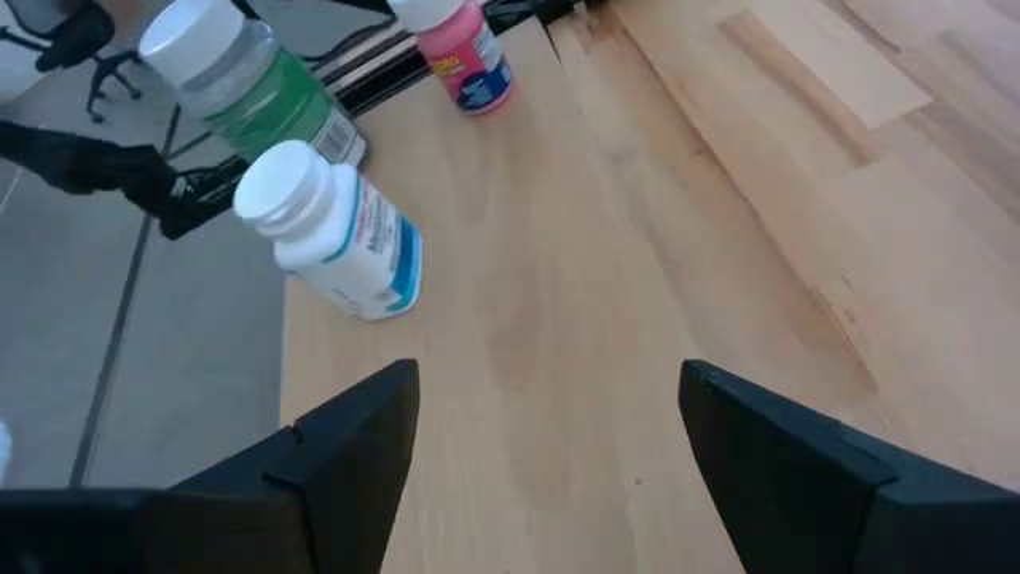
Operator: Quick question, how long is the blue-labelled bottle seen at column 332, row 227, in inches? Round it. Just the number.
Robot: 4
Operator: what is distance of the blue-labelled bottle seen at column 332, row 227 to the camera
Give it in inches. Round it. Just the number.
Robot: 8
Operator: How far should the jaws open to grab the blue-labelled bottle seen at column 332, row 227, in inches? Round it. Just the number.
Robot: 2
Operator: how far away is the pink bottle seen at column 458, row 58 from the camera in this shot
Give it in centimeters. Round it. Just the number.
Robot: 27
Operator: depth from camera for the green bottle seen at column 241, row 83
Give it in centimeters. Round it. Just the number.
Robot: 23
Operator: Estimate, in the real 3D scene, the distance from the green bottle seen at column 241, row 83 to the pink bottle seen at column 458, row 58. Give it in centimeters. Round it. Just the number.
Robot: 11
